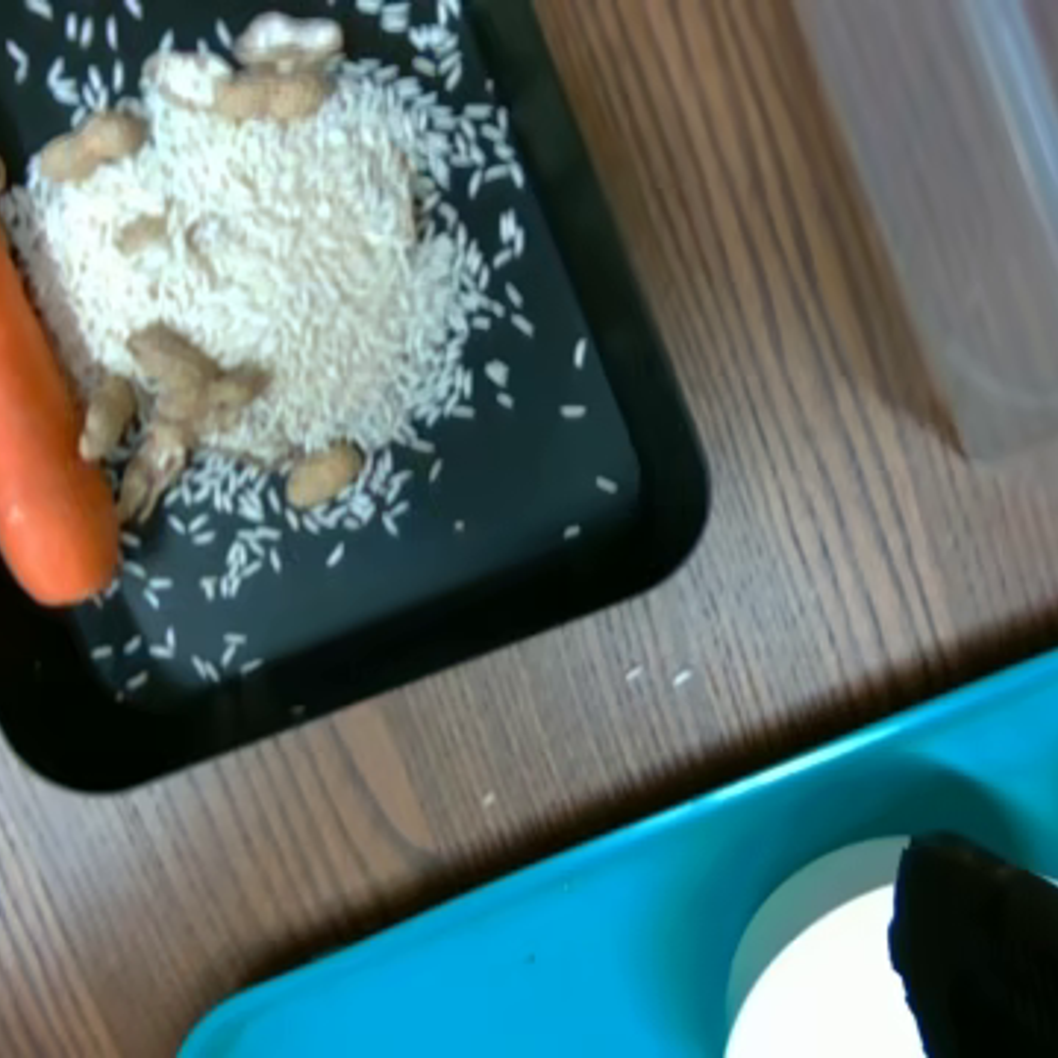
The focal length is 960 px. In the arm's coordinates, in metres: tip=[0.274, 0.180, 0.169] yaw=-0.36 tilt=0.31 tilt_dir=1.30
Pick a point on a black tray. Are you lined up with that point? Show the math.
Black tray: pixel (451, 589)
Where the gripper would land: (456, 559)
Error right in the picture: about -0.002 m
Error up in the picture: about -0.008 m
Picture right, in the arm's axes = (cos(yaw), sin(yaw)) = (cos(-0.36), sin(-0.36)) = (0.936, -0.352)
Picture up, in the arm's axes = (-sin(yaw), cos(yaw)) = (0.352, 0.936)
Move = error right * picture right + error up * picture up = -0.002 * (0.936, -0.352) + (-0.008) * (0.352, 0.936) = (-0.005, -0.007) m
New position = tip + move = (0.274, 0.180) + (-0.005, -0.007) = (0.269, 0.173) m
Length of the move = sqrt((-0.005)^2 + (-0.007)^2) = 0.009 m
Lined up (within 0.02 m)? 0.009 < 0.02, so yes
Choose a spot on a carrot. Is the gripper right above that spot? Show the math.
Carrot: pixel (45, 489)
Where the gripper would land: (456, 559)
Error right in the picture: about -0.104 m
Error up in the picture: about 0.021 m
Picture right, in the arm's axes = (cos(yaw), sin(yaw)) = (cos(-0.36), sin(-0.36)) = (0.936, -0.352)
Picture up, in the arm's axes = (-sin(yaw), cos(yaw)) = (0.352, 0.936)
Move = error right * picture right + error up * picture up = -0.104 * (0.936, -0.352) + 0.021 * (0.352, 0.936) = (-0.090, 0.056) m
New position = tip + move = (0.274, 0.180) + (-0.090, 0.056) = (0.184, 0.236) m
Length of the move = sqrt((-0.090)^2 + 0.056^2) = 0.106 m
Lined up (within 0.02 m)? 0.106 >= 0.02, so no
